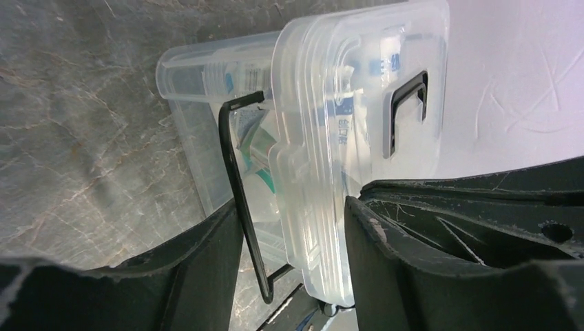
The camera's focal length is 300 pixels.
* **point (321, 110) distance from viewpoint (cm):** 12.9
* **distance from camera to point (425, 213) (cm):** 14.7
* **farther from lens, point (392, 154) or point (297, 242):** point (392, 154)
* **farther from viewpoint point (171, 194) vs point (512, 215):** point (171, 194)
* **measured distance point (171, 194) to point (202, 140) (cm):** 4.7
